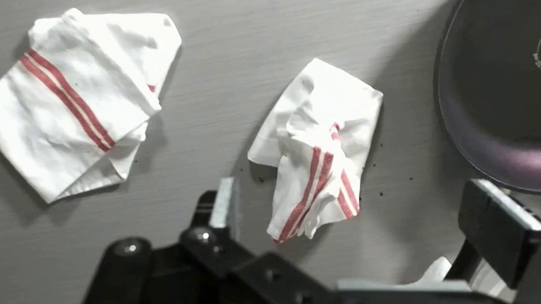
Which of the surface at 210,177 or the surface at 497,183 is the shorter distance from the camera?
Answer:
surface at 497,183
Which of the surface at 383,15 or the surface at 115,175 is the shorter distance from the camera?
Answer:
surface at 383,15
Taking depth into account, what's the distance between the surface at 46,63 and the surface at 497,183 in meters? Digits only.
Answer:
0.516
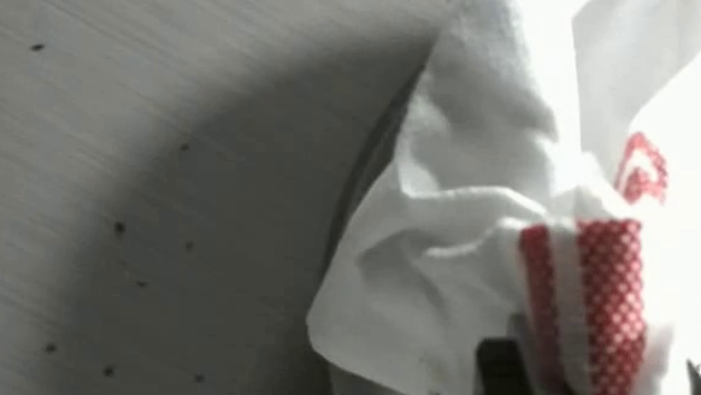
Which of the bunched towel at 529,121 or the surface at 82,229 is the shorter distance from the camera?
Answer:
bunched towel at 529,121
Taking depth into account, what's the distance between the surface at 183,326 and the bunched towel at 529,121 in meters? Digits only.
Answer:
0.280
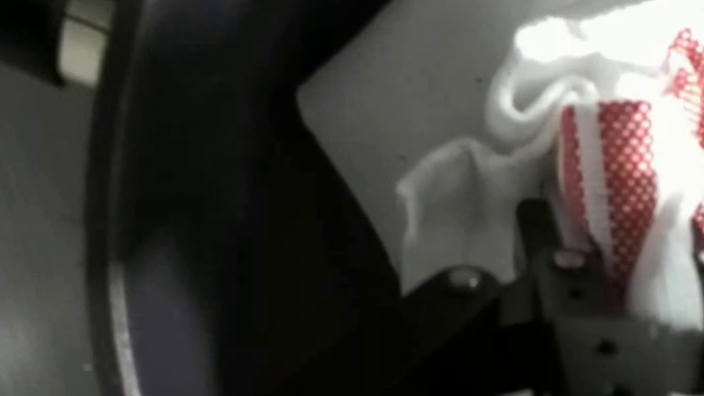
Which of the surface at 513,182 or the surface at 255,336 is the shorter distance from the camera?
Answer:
surface at 513,182
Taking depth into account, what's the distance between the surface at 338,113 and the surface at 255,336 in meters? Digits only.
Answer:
0.061
